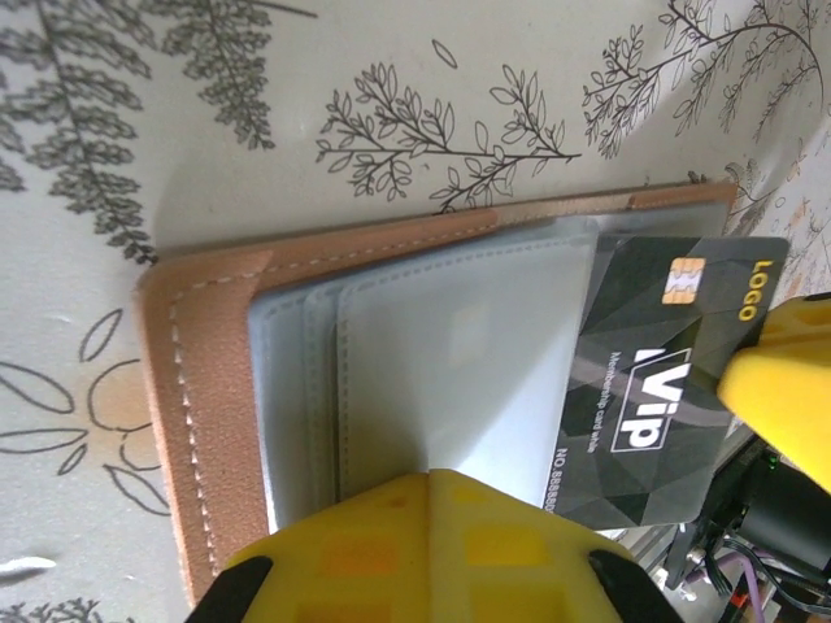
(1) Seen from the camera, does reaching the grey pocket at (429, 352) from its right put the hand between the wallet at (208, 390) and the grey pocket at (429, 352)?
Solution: No
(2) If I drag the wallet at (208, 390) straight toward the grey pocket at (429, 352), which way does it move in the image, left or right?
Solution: Right
